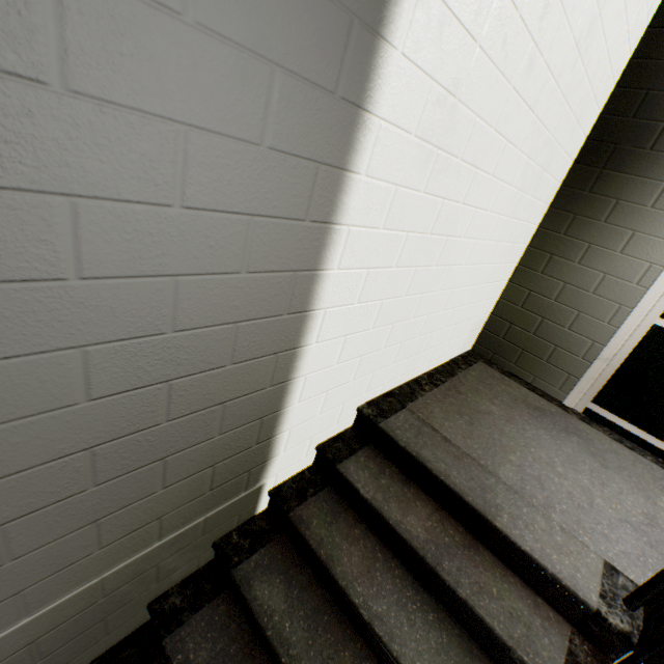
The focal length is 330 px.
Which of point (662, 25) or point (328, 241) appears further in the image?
point (662, 25)

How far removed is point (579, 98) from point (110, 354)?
9.28ft

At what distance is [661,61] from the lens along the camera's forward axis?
2.20 meters

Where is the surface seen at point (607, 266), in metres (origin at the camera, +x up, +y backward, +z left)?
(0.51, -2.55, -2.12)

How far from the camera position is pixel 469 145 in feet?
4.79

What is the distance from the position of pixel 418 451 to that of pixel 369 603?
2.41 feet

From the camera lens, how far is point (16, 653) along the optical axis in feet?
3.64

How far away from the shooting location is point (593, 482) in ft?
6.73

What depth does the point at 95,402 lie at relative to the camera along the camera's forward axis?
854 millimetres

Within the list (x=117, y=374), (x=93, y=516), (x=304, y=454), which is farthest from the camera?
(x=304, y=454)

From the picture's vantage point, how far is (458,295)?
2.32m

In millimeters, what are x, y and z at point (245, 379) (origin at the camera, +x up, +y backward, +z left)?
(-172, -1212, 316)

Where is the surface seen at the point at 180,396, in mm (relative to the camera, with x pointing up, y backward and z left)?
(-203, -1040, 476)

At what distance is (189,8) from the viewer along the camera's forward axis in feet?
1.96

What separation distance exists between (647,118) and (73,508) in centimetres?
378

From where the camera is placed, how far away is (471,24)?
43.2 inches

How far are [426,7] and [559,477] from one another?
7.76 feet

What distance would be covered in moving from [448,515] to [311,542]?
736mm

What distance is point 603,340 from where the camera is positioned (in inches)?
104

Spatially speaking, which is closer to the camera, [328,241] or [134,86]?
[134,86]

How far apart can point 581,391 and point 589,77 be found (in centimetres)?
224

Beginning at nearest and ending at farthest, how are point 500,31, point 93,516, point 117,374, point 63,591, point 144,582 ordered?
point 117,374
point 93,516
point 63,591
point 500,31
point 144,582

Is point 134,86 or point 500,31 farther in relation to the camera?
point 500,31
